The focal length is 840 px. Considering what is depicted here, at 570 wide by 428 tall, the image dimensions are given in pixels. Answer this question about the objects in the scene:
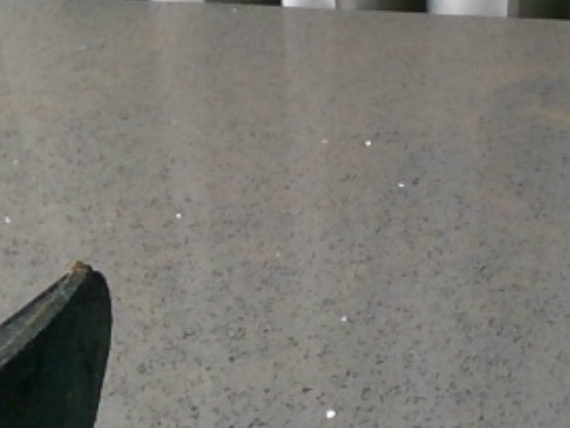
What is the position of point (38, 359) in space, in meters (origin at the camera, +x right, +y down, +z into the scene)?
(-0.024, 0.014, 0.086)

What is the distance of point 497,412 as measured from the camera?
38.3 cm

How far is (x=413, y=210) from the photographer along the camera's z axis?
0.500 meters

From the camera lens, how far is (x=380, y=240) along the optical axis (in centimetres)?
47.9

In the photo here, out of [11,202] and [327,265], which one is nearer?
[327,265]

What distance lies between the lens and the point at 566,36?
0.674 meters

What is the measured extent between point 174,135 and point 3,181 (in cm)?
11.2

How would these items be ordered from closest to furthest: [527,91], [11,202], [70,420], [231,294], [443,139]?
[70,420]
[231,294]
[11,202]
[443,139]
[527,91]

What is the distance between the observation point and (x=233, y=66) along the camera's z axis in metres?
0.651

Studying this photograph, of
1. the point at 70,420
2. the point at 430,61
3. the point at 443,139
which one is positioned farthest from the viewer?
the point at 430,61

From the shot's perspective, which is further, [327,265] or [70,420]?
[327,265]

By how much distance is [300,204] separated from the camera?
50.8 cm

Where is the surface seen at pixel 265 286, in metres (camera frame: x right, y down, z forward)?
(-0.010, 0.037, 0.454)

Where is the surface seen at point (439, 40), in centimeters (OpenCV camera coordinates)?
(12.8, -14.3, 67.7)

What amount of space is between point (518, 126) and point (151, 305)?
28.0 cm

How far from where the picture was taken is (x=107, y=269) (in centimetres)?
47.0

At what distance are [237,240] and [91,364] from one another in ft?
1.263

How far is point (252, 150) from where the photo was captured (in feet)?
1.831

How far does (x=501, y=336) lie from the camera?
418 mm

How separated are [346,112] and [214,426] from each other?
0.273m

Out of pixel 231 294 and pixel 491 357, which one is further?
pixel 231 294

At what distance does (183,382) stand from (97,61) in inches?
13.43

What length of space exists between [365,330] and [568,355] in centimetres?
10.0
